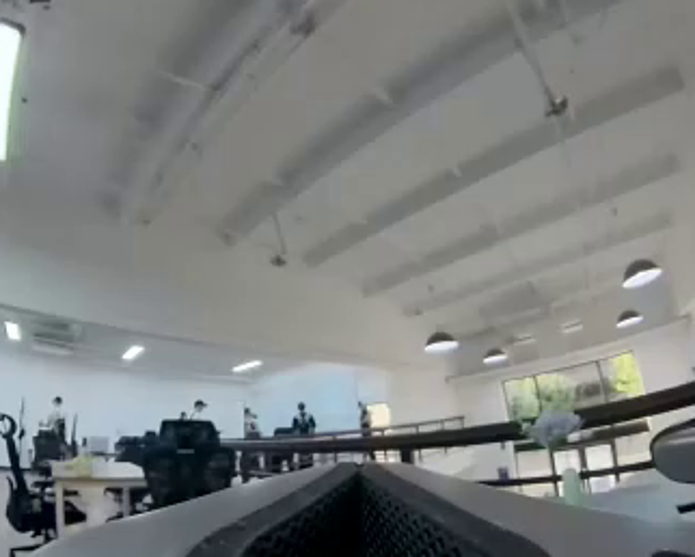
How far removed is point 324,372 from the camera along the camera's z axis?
221.09 inches

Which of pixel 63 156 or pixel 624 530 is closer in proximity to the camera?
pixel 624 530

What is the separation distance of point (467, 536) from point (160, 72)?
9.503 feet

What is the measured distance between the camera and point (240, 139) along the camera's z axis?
9.608 ft

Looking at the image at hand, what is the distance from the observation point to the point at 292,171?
3437 mm

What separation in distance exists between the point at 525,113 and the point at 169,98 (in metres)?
3.265

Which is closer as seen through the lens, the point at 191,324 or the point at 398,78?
the point at 398,78

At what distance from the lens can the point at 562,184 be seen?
12.049 ft

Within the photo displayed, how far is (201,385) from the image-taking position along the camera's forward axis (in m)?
4.858

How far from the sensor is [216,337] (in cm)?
388.2

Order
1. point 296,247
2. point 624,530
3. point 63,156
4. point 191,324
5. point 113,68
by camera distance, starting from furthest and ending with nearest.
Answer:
point 296,247
point 191,324
point 63,156
point 113,68
point 624,530

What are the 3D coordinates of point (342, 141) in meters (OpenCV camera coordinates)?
(-0.055, -1.358, 3.126)

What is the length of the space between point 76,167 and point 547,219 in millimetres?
5677

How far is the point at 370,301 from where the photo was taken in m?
5.880

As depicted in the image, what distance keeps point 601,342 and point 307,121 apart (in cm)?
633.4

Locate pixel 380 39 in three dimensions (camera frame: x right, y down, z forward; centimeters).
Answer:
(24.7, -182.6, 221.1)

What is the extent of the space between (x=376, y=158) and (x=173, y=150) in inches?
78.90

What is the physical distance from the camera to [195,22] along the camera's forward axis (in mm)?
1845

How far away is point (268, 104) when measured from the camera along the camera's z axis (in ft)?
8.663

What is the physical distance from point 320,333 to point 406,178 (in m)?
2.659

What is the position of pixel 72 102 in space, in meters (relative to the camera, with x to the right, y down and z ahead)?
(-2.256, -1.491, 2.082)

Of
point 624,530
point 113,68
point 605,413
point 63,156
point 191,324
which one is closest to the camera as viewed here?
point 624,530

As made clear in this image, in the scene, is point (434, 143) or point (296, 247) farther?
point (296, 247)
